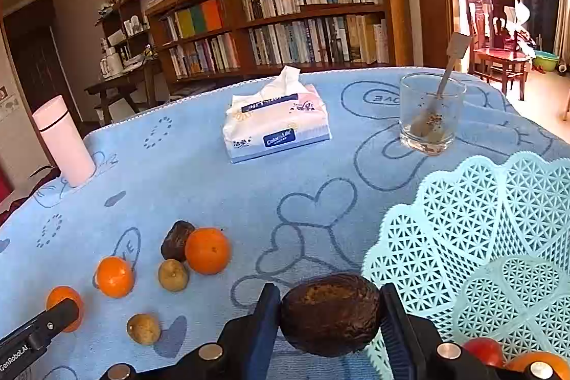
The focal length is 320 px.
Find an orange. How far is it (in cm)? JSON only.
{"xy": [206, 246], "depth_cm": 23.7}
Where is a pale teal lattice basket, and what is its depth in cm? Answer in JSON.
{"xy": [524, 253], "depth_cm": 20.6}
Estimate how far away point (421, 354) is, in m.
0.075
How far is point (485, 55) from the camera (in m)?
2.206
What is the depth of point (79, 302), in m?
0.194
